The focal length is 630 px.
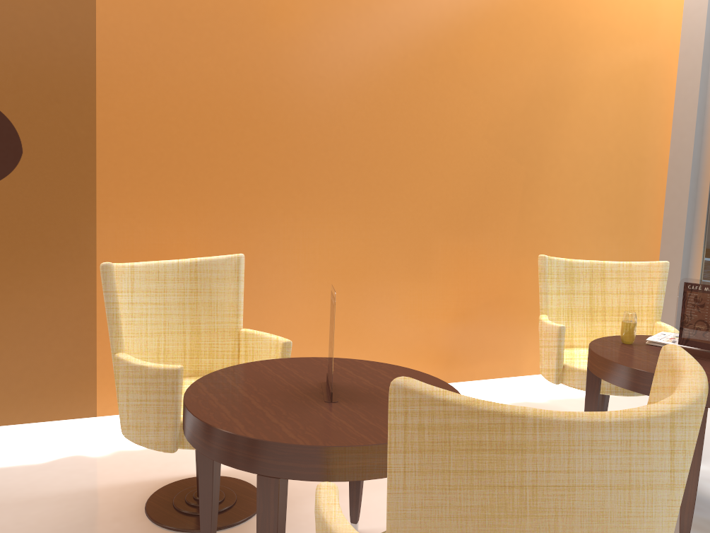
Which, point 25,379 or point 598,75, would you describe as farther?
point 598,75

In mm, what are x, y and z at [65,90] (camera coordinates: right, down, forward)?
(-1405, -855, 3043)

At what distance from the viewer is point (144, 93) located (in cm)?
319

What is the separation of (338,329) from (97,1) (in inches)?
84.9

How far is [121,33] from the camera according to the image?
3.11 meters

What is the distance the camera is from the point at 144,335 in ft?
8.72

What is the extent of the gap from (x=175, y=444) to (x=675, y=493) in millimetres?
1711

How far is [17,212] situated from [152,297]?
90 cm

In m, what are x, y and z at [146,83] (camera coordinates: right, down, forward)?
(-1.06, -0.93, 3.19)

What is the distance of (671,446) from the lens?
1009mm

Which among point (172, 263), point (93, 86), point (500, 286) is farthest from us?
point (500, 286)

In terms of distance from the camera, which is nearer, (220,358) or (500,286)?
(220,358)

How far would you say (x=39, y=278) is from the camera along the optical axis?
10.2ft

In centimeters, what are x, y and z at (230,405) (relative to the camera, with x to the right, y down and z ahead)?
(-36, 41, 183)

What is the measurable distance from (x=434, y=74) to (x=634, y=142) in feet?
5.74

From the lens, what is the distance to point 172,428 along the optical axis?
225 centimetres

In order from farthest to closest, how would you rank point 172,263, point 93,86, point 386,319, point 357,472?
point 386,319 > point 93,86 > point 172,263 > point 357,472

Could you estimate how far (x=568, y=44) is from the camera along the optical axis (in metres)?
4.24

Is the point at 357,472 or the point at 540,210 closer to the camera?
the point at 357,472

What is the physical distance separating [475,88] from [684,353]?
9.85 ft

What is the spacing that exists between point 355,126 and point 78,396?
2.11 metres

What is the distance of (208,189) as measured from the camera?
337 cm

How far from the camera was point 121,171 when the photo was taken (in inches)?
125
